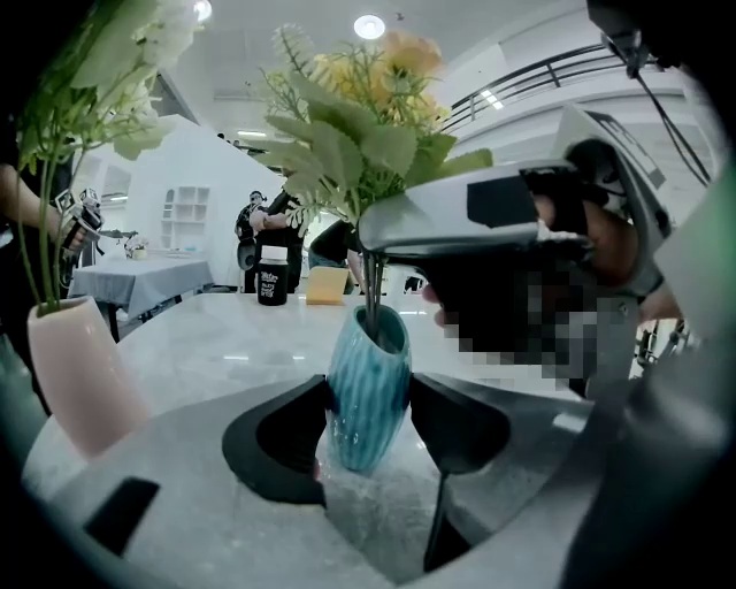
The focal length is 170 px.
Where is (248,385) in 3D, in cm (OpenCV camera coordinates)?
(-13.8, 11.2, 16.4)

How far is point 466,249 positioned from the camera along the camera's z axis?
3.00 inches

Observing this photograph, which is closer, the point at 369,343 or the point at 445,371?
the point at 369,343

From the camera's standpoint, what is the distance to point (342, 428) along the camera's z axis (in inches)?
2.52

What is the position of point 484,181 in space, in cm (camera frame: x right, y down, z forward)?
(5.2, -4.9, 6.2)

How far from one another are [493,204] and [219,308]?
20.11 inches

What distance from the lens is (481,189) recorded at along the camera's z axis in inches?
2.49

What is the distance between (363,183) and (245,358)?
261mm

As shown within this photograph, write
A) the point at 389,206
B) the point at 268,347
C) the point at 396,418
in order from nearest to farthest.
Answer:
the point at 396,418
the point at 389,206
the point at 268,347

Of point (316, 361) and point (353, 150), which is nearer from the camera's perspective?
point (353, 150)

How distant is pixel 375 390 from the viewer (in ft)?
0.203

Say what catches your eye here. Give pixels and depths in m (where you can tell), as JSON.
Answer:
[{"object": "ribbed blue vase", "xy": [368, 397], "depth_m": 0.062}, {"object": "pink vase", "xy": [81, 369]}]

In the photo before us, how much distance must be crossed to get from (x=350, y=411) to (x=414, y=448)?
125 millimetres

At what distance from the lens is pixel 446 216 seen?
0.074 metres

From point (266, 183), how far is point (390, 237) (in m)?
3.929

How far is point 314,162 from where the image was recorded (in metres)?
0.084

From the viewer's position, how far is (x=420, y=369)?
0.251 metres

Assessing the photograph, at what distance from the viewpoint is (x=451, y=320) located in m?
0.116
